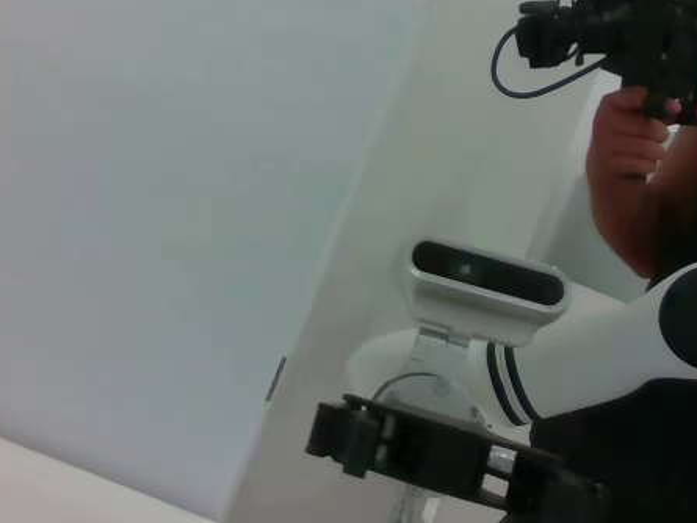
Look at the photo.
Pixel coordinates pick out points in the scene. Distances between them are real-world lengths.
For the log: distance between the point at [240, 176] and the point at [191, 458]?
9.8 inches
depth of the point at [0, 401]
32.5 inches
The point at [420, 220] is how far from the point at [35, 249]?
43.7 inches
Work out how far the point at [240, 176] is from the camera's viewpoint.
32.9 inches
